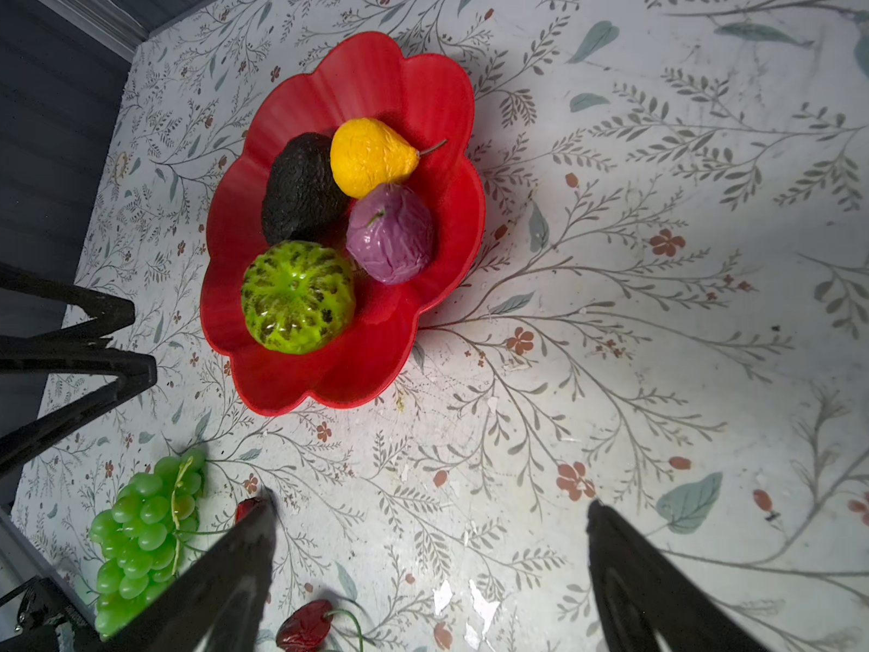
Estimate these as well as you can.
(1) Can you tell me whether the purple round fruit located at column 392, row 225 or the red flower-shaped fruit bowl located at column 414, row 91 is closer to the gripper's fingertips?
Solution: The purple round fruit.
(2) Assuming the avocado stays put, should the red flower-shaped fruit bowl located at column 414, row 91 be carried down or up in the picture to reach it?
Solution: Down.
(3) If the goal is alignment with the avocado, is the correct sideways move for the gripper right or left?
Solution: Left.
